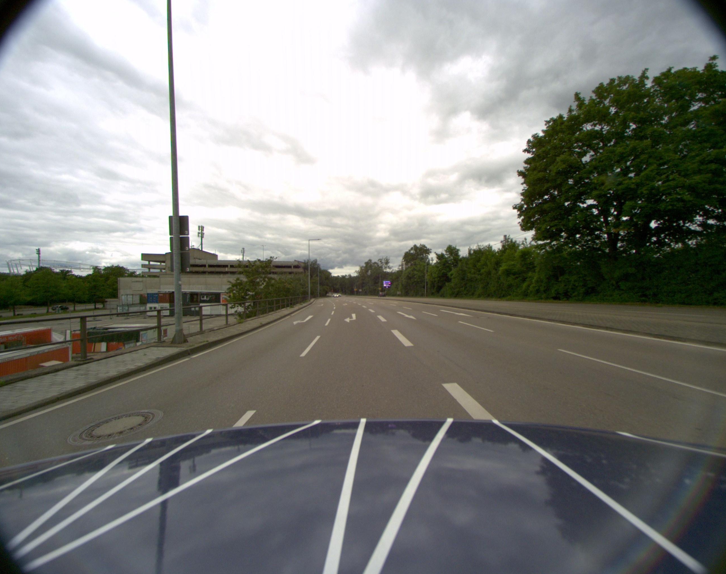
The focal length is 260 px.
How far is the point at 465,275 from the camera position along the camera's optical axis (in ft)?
130

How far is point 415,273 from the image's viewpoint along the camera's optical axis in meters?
54.3

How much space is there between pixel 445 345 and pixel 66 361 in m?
24.9

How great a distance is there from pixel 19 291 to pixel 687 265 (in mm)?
117979

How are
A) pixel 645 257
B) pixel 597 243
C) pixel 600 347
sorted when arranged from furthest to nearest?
pixel 597 243 → pixel 645 257 → pixel 600 347

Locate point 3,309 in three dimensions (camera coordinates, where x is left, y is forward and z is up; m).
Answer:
(110.69, 79.30, -6.83)

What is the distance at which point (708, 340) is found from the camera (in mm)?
7204

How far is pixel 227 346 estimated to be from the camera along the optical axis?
8839mm

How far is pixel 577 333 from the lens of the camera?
944cm

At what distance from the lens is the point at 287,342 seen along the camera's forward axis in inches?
361

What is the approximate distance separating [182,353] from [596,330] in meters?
13.8

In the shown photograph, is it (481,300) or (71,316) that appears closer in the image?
(481,300)

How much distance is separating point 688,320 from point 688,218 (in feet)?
23.5

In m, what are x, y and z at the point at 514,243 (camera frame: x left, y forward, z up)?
(-21.16, 35.83, 6.09)

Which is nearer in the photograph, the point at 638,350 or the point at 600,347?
the point at 638,350

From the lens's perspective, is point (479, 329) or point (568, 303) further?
point (568, 303)

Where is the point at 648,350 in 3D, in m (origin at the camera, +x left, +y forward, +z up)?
(-7.48, 6.67, -1.68)

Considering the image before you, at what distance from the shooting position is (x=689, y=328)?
9.09m

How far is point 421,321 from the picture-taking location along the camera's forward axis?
47.2 feet

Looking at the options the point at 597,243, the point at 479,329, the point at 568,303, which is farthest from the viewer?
the point at 568,303

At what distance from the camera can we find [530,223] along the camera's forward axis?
2126cm

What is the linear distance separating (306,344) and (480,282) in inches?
1258

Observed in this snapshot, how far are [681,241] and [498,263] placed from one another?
1656 centimetres
